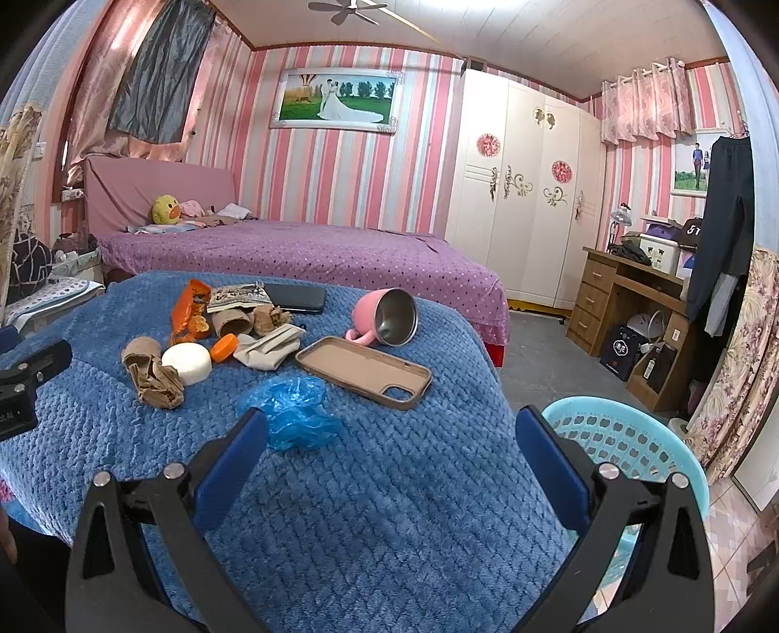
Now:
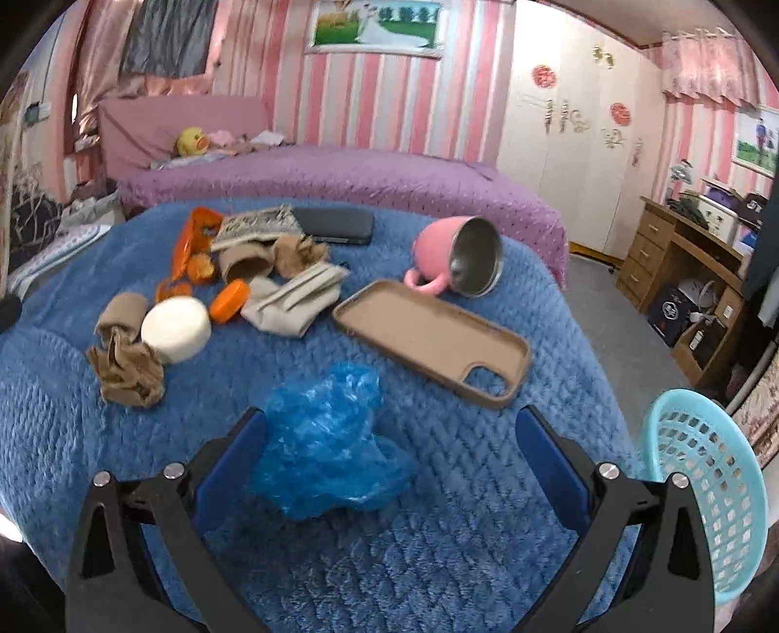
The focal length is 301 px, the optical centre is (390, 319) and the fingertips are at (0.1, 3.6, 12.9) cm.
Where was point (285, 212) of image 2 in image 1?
[259, 288]
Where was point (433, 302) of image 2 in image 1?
[364, 349]
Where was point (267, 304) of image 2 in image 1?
[251, 349]
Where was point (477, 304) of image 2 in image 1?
[397, 350]
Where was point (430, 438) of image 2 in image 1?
[356, 423]
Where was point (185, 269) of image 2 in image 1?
[186, 325]
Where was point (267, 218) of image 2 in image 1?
[246, 292]
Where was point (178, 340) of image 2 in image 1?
[190, 370]
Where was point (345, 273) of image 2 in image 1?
[304, 331]
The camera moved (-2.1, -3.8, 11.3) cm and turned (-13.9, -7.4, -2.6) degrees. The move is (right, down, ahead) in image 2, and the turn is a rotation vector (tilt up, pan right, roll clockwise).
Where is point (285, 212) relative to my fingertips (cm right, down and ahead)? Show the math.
Match in image 1: (259, 288)
Lens distortion: too large to triangulate
Depth by eye ≈ 30.8 cm
Right of the camera ≈ -11.8 cm
Down from the camera ≈ -12.0 cm
From the fingertips = (right, down, depth) − fingertips = (-11.8, -12.0, 30.8) − (0.1, 3.6, 12.9) = (-11.9, -15.6, 17.9) cm
Between the fingers? no
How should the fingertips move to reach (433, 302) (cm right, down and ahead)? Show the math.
Match in image 1: (364, 349)
Lens distortion: small
Without the rotation = (364, 349) rotated by (13.9, 7.4, 2.6) degrees = (403, 275)
Shift in x = 403 − 433 = -30 px
Pixels from centre = 403 − 390 = 13 px
Depth = (focal length × move right − pixels from centre × move ahead) ÷ shift = (301 × (-2.1) − 13 × 11.3) ÷ (-30) = (-632.1 − 146.9) ÷ (-30) = -779 ÷ (-30) = 26.0 cm
Right of the camera = (x − centre x) × depth ÷ focal length = (433 − 390) × 26.0 ÷ 301 = 3.7 cm
Down from the camera = (y − centre y) × depth ÷ focal length = (302 − 319) × 26.0 ÷ 301 = -1.5 cm
From the fingertips = (right, down, depth) − fingertips = (3.7, -1.5, 26.0) − (0.1, 3.6, 12.9) = (3.6, -5.1, 13.1) cm
Between the fingers? no
